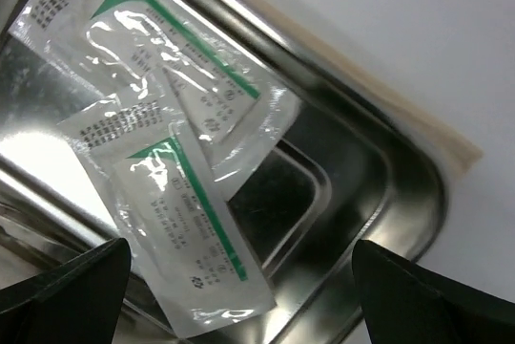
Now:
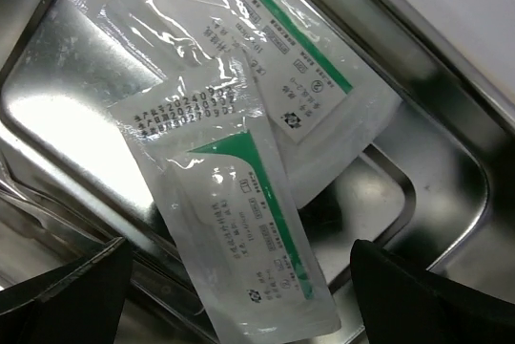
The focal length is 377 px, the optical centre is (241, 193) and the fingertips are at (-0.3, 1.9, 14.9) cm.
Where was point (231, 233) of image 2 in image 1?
[170, 226]
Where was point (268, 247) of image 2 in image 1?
[202, 235]
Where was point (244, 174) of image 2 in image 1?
[175, 173]
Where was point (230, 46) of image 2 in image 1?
[153, 67]
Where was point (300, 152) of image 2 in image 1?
[222, 151]
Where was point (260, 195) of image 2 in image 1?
[190, 190]
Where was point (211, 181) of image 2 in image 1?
[148, 181]
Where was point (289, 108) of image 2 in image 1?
[208, 115]
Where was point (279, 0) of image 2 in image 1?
[191, 28]
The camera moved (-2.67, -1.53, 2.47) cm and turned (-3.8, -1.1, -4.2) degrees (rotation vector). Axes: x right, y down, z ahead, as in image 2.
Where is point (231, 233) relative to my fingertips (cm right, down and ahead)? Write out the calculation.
In image 1: (170, 226)
Lens distortion: small
Without the rotation = (170, 226) rotated by (3.8, 1.1, 4.2) degrees = (176, 196)
Disparity in x = 176 - 231 = -55 px
Pixels from centre = 176 - 241 = -65 px
Depth = (focal length * move right - pixels from centre * move ahead) / disparity = (377 * (-2.67) - (-65) * 2.47) / (-55) = (-1006.59 - (-160.55)) / (-55) = -846.04 / (-55) = 15.4 cm
Right of the camera = (x - centre x) * depth / focal length = (231 - 241) * 15.4 / 377 = -0.4 cm
Down from the camera = (y - centre y) * depth / focal length = (233 - 193) * 15.4 / 377 = 1.6 cm
From the fingertips = (right, down, depth) - fingertips = (-0.4, 1.6, 15.4) - (-0.3, 1.9, 14.9) = (-0.1, -0.3, 0.5) cm
Between the fingers? maybe
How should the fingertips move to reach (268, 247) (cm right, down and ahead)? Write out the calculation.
In image 1: (202, 235)
Lens distortion: small
Without the rotation = (202, 235) rotated by (3.8, 1.1, 4.2) degrees = (207, 207)
Disparity in x = 207 - 268 = -61 px
Pixels from centre = 207 - 241 = -34 px
Depth = (focal length * move right - pixels from centre * move ahead) / disparity = (377 * (-2.67) - (-34) * 2.47) / (-61) = (-1006.59 - (-83.98)) / (-61) = -922.61 / (-61) = 15.1 cm
Right of the camera = (x - centre x) * depth / focal length = (268 - 241) * 15.1 / 377 = 1.1 cm
Down from the camera = (y - centre y) * depth / focal length = (247 - 193) * 15.1 / 377 = 2.2 cm
From the fingertips = (right, down, depth) - fingertips = (1.1, 2.2, 15.1) - (-0.3, 1.9, 14.9) = (1.4, 0.3, 0.2) cm
Between the fingers? yes
